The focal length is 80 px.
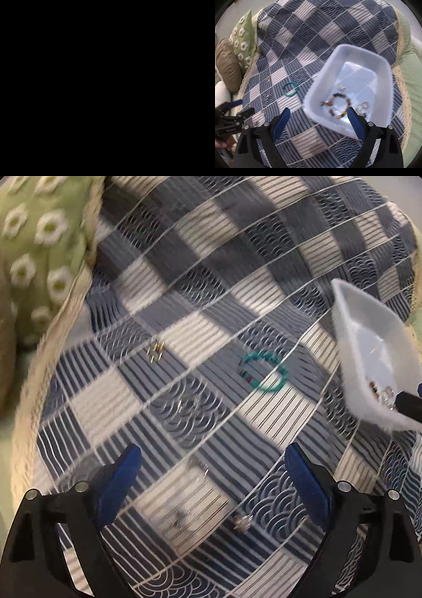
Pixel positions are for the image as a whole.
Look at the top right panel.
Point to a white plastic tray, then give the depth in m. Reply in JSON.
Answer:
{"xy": [382, 72], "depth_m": 0.221}

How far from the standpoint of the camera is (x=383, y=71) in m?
0.211

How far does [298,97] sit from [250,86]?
30.4cm

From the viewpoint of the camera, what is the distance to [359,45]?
24.5 cm

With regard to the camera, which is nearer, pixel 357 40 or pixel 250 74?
pixel 357 40

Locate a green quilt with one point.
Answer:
[409, 80]

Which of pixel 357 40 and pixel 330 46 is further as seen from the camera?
pixel 330 46

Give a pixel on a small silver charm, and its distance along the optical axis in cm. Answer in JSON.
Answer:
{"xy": [341, 87], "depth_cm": 24.8}

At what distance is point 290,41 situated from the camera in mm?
296

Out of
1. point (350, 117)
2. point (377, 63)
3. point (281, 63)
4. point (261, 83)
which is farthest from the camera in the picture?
point (281, 63)

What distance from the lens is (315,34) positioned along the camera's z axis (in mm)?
260

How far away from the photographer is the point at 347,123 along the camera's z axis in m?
0.191

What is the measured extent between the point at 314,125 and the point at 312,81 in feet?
0.476

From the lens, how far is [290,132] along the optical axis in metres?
0.193

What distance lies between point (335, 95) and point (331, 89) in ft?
0.074

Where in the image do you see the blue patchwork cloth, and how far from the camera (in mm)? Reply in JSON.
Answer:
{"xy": [305, 38], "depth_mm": 279}

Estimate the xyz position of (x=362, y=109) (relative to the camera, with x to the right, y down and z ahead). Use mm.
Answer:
(132, 69, 202)

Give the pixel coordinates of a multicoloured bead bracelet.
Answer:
(339, 104)

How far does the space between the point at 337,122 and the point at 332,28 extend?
12.16 inches

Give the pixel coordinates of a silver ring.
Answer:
(366,104)

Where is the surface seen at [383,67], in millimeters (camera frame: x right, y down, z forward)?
(239, -68, 212)

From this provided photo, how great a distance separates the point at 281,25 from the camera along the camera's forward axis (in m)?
0.244

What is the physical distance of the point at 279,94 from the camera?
0.265m
